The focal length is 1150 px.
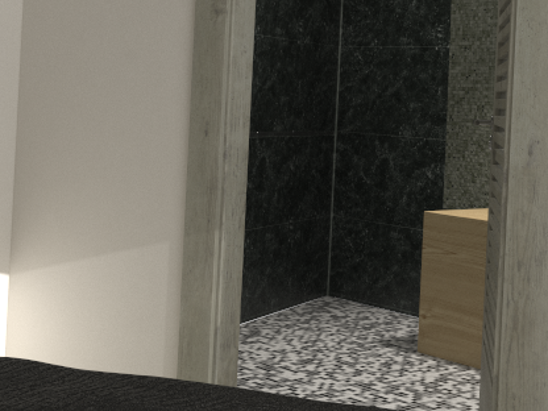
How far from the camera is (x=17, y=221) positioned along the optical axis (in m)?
4.90

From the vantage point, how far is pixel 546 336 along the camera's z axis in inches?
137

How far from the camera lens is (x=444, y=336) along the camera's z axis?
5.84 m

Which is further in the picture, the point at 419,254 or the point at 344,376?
the point at 419,254

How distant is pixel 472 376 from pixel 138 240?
6.19ft

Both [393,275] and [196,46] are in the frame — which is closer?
[196,46]

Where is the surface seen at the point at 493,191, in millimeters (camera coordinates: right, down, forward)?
(836, -48, 4369)

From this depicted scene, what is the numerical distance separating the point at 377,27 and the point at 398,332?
1956 millimetres

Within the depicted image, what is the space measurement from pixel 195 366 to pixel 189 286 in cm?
29

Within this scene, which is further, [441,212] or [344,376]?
[441,212]

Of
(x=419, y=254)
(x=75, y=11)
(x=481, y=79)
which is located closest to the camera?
(x=75, y=11)

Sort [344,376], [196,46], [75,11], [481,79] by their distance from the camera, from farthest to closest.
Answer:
1. [481,79]
2. [344,376]
3. [75,11]
4. [196,46]

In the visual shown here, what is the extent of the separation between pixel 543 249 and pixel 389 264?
12.1 ft

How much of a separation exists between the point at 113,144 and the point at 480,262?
6.54 feet

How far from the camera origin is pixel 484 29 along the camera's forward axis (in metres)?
6.42

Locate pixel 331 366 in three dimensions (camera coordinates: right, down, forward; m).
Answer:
(0.28, 0.77, 5.67)

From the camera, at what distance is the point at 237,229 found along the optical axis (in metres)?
4.31

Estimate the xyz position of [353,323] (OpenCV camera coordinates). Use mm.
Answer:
(464, 677, 6747)

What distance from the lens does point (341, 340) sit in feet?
20.6

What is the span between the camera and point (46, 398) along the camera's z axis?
198 centimetres

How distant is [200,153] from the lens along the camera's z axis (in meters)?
4.28

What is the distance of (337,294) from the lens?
7572mm

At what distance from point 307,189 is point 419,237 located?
80 cm
